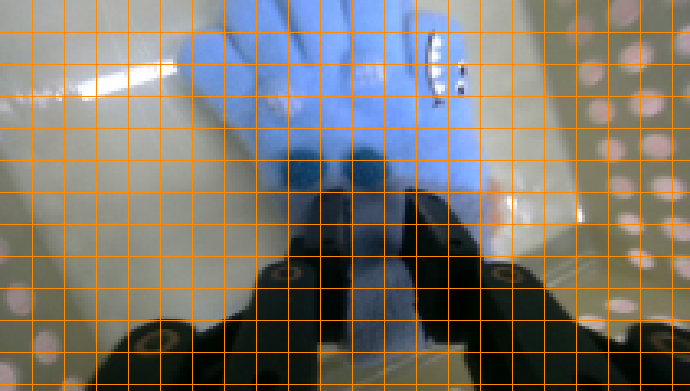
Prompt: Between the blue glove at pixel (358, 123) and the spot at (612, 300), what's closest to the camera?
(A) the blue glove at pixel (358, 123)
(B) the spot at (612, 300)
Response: A

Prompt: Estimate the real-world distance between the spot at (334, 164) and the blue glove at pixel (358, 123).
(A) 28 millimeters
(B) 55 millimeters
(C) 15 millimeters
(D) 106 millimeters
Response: C

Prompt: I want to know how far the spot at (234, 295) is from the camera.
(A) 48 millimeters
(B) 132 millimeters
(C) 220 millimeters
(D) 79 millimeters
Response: B

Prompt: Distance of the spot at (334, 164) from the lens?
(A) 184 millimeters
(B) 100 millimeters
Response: B

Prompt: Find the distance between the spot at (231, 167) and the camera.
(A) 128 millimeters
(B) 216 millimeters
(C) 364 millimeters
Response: A

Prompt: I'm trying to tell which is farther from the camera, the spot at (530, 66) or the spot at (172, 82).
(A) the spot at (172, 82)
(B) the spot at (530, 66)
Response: B

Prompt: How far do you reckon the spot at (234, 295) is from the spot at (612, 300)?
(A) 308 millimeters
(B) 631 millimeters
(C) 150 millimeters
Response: C

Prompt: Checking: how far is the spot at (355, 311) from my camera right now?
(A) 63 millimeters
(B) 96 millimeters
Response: B

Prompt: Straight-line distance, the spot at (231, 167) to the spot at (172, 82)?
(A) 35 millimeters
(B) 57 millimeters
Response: A

